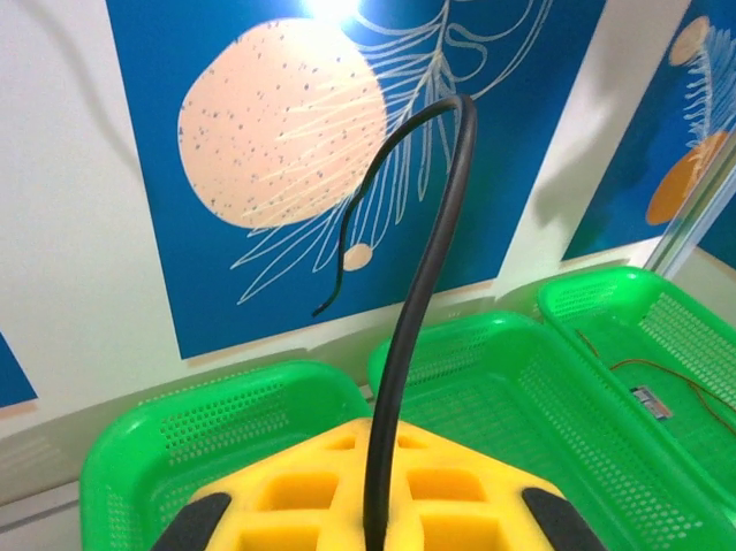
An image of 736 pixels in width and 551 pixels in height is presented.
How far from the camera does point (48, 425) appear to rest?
1.419 feet

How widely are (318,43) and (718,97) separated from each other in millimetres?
572

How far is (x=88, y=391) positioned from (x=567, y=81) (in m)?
0.563

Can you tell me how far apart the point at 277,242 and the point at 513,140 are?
26.8 cm

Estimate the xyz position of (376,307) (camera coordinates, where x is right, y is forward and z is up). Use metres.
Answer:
(0.010, 0.551, -0.039)

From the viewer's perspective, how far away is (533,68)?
428mm

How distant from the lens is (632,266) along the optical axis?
743 mm

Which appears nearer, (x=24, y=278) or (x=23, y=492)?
(x=24, y=278)

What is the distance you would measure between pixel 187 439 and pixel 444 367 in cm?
32.9

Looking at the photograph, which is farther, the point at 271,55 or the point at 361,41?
the point at 361,41

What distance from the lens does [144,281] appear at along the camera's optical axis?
38.4 cm

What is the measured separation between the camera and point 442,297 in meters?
0.601

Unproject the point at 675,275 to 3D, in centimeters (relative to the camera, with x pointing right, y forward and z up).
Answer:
(55.9, 81.3, 0.0)

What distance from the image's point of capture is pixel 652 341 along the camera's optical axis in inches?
28.86

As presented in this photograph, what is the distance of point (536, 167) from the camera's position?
0.519 m

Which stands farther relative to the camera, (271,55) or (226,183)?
(226,183)

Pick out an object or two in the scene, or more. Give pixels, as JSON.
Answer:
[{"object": "black cable", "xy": [424, 266]}]

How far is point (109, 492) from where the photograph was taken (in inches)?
15.67
